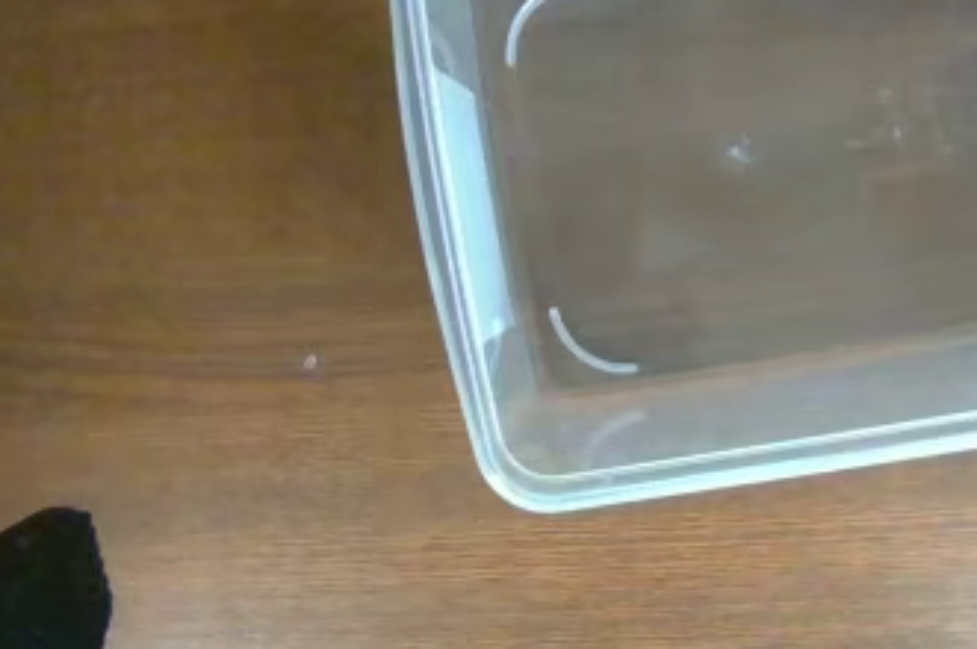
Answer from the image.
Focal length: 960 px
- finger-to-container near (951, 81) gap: 0.306 m
